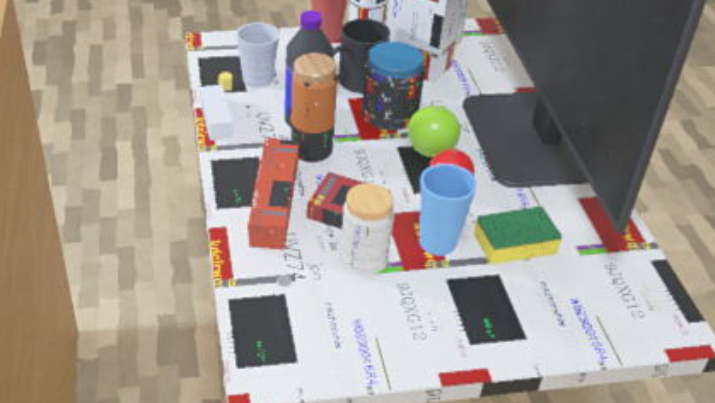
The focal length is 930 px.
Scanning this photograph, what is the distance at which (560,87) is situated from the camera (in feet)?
4.178

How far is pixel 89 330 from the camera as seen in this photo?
200.6 centimetres

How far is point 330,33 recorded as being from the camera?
156.0 cm

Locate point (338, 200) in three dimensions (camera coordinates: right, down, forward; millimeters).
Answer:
(-25, -1, 1220)

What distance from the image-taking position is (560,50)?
126.6cm

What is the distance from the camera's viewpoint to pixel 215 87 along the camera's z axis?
4.578ft

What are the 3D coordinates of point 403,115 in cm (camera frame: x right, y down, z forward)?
(6.7, -12.7, 136.9)

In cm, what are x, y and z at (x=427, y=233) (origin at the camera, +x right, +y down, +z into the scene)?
(8.7, 4.0, 117.6)

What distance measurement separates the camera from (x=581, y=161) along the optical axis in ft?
4.016

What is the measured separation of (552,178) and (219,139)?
0.478m

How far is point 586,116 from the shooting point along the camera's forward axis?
119.9 cm

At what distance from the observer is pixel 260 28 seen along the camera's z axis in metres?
1.445

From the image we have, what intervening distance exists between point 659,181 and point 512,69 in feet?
3.795

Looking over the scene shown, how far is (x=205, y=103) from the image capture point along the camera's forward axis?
1.364 metres
